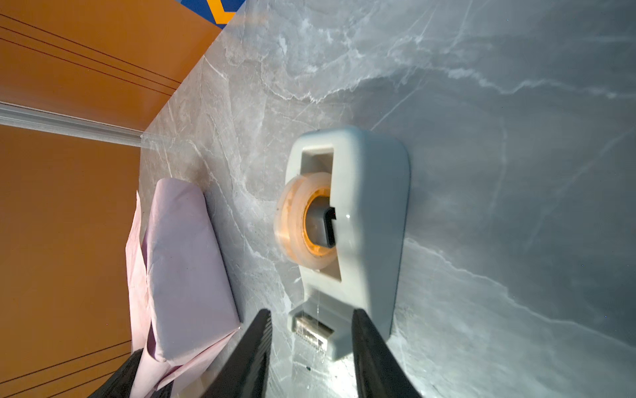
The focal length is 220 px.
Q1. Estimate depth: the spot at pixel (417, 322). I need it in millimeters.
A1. 124 millimeters

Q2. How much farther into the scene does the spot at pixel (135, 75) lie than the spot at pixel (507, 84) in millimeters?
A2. 354 millimeters

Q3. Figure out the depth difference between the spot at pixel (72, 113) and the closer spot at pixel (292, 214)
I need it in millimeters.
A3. 511 millimeters

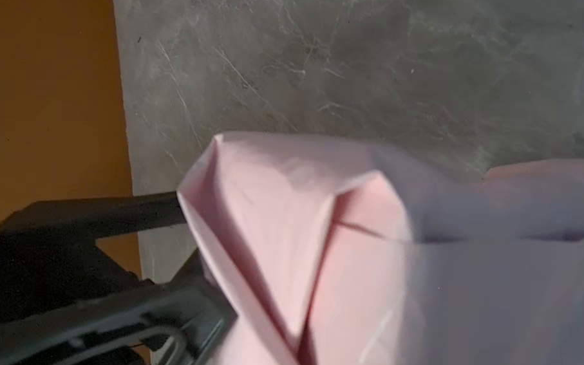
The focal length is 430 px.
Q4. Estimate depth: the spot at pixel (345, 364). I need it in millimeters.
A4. 74 millimeters

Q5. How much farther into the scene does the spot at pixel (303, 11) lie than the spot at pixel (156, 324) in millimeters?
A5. 195 millimeters

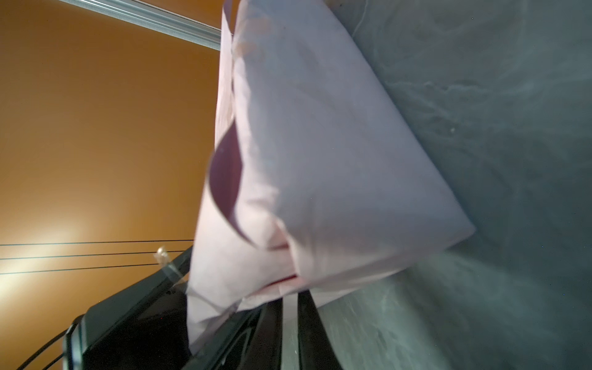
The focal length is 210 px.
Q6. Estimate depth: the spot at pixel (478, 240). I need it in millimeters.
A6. 71 millimeters

